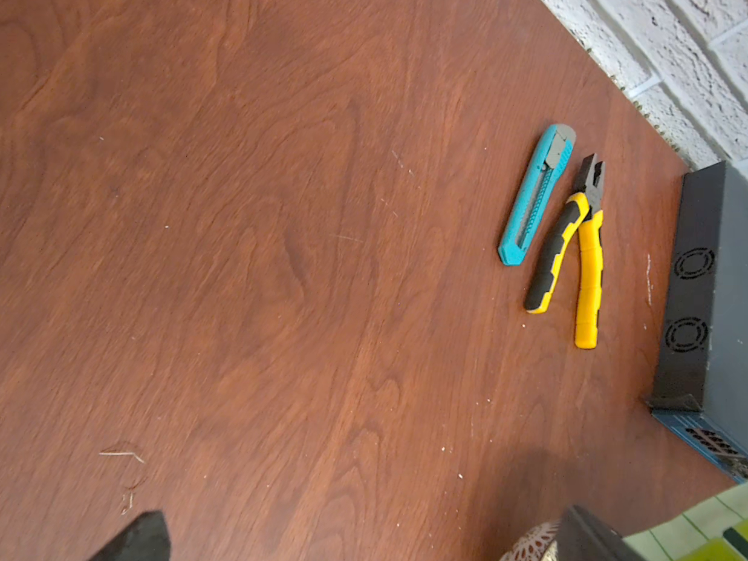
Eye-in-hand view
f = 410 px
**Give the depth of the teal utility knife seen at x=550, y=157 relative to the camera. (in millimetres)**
362 mm

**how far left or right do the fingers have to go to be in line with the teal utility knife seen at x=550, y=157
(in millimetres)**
164 mm right

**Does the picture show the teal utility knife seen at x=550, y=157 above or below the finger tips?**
above

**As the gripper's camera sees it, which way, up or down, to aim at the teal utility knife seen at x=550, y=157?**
up

